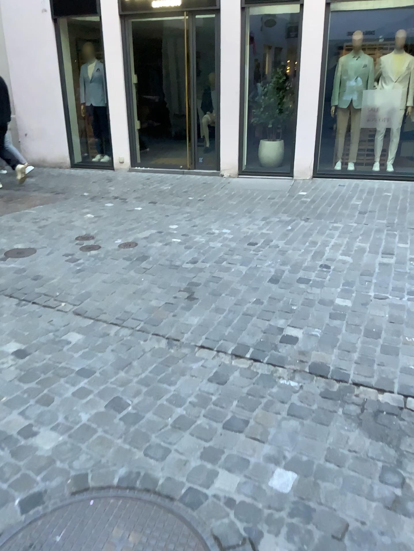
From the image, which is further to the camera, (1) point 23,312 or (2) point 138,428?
(1) point 23,312

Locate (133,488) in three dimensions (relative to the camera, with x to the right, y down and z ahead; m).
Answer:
(-0.25, 0.76, 1.60)

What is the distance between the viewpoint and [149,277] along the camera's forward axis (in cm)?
339

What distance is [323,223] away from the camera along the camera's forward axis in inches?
184

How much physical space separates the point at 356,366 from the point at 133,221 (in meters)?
2.96

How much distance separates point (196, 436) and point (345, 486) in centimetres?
58

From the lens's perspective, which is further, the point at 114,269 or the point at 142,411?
the point at 114,269

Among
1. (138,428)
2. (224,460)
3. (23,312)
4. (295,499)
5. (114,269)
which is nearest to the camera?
(295,499)

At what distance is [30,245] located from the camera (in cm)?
405

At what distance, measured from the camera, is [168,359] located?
7.91 feet

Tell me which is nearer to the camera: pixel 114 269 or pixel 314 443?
pixel 314 443

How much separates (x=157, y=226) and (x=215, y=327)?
6.76ft

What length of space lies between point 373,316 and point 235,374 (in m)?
1.05

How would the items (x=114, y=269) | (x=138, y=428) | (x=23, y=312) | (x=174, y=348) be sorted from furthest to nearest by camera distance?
1. (x=114, y=269)
2. (x=23, y=312)
3. (x=174, y=348)
4. (x=138, y=428)

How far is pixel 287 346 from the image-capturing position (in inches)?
99.1

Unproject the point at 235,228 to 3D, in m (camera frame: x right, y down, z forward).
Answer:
(0.28, -0.41, 4.52)

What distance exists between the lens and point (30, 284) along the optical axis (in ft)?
10.8

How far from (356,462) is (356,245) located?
2.61 metres

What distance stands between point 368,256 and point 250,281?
1134 millimetres

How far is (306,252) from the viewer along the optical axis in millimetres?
3871

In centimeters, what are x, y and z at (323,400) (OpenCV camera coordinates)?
(53, 59, 206)

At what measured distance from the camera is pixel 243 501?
1.54m

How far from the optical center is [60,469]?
1.68 m
